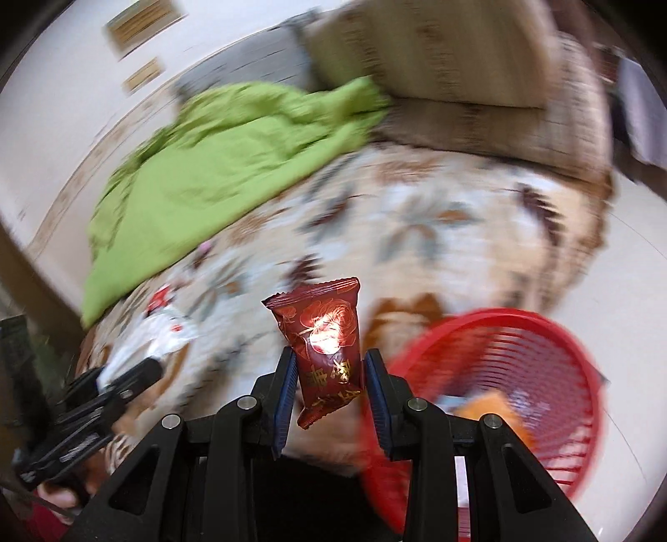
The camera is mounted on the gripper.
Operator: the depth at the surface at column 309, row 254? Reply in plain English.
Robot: The camera is separated from the surface at column 309, row 254 by 388 mm.
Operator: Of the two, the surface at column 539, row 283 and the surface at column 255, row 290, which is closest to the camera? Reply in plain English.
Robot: For the surface at column 539, row 283 versus the surface at column 255, row 290, closer to the camera is the surface at column 539, row 283.
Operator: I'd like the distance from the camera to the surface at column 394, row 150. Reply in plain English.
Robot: In this image, the depth of the surface at column 394, row 150 is roughly 538 mm.
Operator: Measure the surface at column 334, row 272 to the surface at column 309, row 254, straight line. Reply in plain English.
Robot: The straight-line distance between the surface at column 334, row 272 and the surface at column 309, row 254 is 74 mm.
